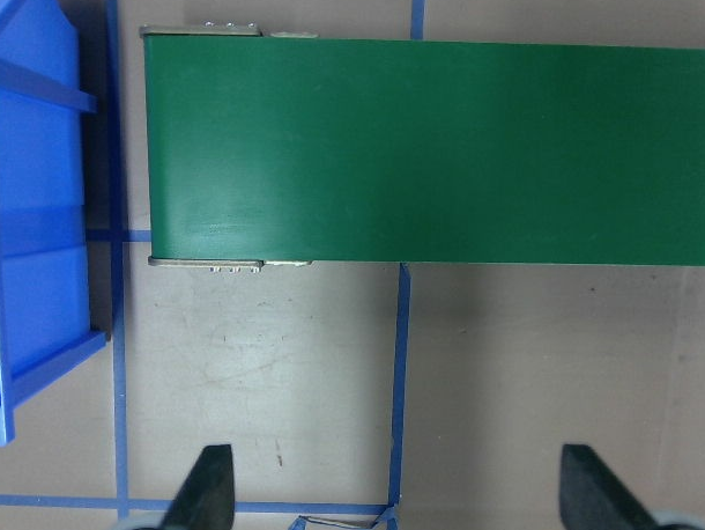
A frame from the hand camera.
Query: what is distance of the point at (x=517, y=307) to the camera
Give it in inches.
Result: around 18.0 inches
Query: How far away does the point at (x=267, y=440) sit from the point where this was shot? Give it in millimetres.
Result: around 471 millimetres
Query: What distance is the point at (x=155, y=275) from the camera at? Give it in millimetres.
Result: around 449 millimetres
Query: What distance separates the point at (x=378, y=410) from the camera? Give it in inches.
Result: around 18.4 inches
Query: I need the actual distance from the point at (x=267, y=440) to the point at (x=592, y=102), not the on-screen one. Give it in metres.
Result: around 0.373 metres
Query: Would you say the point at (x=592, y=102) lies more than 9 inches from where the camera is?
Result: yes
